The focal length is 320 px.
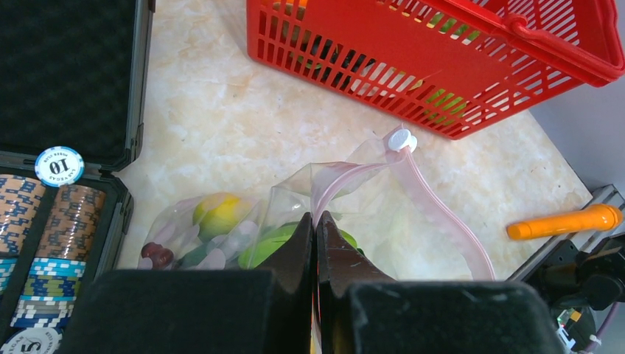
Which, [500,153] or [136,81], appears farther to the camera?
[500,153]

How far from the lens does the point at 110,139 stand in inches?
12.84

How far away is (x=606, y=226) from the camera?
1.827 ft

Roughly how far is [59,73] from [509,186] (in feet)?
2.168

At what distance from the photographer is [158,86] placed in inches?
17.00

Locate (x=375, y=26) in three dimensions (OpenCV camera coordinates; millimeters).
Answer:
(67, -174, 366)

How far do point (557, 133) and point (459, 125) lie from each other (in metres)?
0.351

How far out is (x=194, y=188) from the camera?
0.399 m

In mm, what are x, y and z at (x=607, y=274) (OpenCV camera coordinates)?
(367, 123, 398)

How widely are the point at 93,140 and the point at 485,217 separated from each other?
21.94 inches

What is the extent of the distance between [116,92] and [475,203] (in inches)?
20.79

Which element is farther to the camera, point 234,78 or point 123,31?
point 234,78

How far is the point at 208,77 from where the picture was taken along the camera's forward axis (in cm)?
46.1

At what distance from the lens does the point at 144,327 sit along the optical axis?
30 millimetres

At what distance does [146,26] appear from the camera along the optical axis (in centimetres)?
30.7

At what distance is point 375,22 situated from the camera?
36.2 cm

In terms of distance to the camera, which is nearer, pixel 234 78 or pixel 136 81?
pixel 136 81
